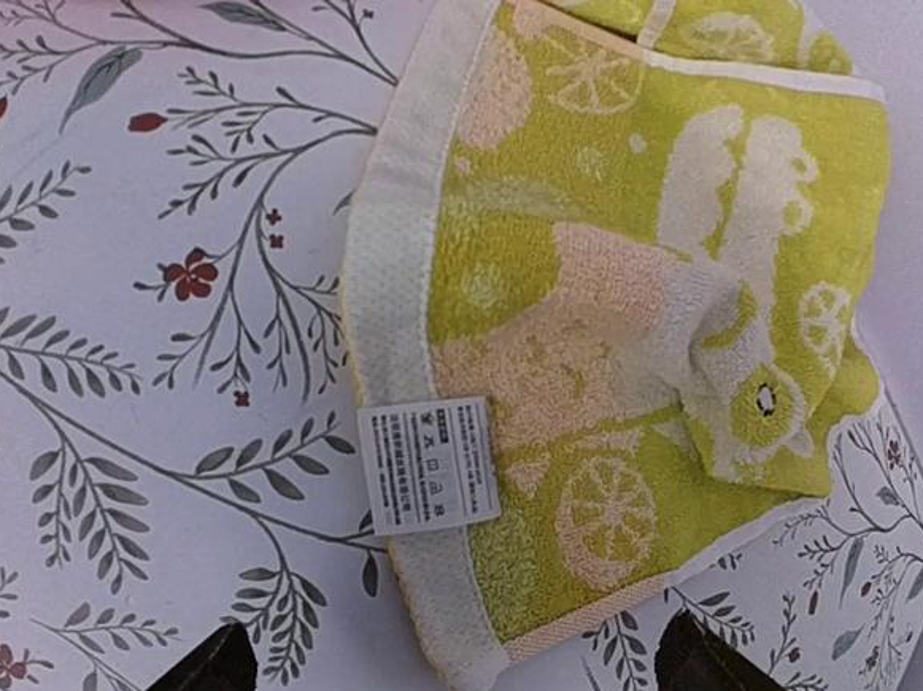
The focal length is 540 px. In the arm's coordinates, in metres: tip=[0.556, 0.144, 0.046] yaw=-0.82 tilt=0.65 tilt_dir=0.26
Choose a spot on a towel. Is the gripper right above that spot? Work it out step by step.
Towel: at (675, 416)
Where the gripper would land: (411, 607)
Error right in the image ≈ 0.085 m
Error up in the image ≈ 0.047 m
Image right, in the arm's axes = (cos(yaw), sin(yaw)) = (cos(-0.82), sin(-0.82)) = (0.682, -0.731)
Image up, in the arm's axes = (-sin(yaw), cos(yaw)) = (0.731, 0.682)
Move = error right * image right + error up * image up = 0.085 * (0.682, -0.731) + 0.047 * (0.731, 0.682) = (0.092, -0.030) m
Target = tip + move = (0.556, 0.144) + (0.092, -0.030) = (0.648, 0.114) m
Length of the move = sqrt(0.092^2 + (-0.030)^2) = 0.097 m
Lined up (within 0.02 m)? 0.097 >= 0.02, so no
